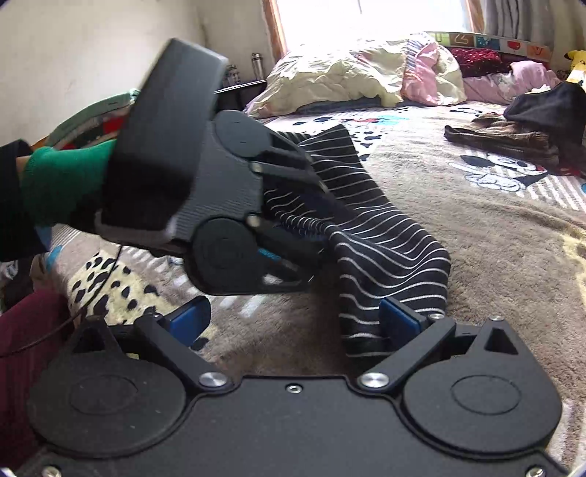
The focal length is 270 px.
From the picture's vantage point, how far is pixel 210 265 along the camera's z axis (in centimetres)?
13.1

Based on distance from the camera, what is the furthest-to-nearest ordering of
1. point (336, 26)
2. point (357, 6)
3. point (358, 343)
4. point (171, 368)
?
1. point (336, 26)
2. point (357, 6)
3. point (358, 343)
4. point (171, 368)

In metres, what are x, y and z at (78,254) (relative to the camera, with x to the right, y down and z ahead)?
(-0.388, 0.031, 0.376)

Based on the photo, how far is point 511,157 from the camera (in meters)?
0.371

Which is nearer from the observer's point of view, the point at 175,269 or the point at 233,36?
the point at 175,269

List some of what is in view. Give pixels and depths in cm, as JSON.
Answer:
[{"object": "bed", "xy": [494, 228], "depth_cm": 22.8}, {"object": "striped garment", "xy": [381, 235], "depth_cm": 24.3}]

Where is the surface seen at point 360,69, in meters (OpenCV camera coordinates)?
(0.270, -0.683, 0.947)

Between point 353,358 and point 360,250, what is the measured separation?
79 millimetres

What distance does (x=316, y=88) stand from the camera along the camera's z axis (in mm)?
1023

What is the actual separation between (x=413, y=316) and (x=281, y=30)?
2.291m

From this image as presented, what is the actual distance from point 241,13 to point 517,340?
2565 millimetres

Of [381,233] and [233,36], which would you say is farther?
[233,36]

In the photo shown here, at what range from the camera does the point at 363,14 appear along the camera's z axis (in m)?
1.372

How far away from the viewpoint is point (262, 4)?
157.7 centimetres

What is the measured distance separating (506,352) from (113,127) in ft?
2.651

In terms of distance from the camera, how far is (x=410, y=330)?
3.76 inches

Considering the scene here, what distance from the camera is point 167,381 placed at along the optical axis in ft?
0.170

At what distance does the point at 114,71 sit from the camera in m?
1.431
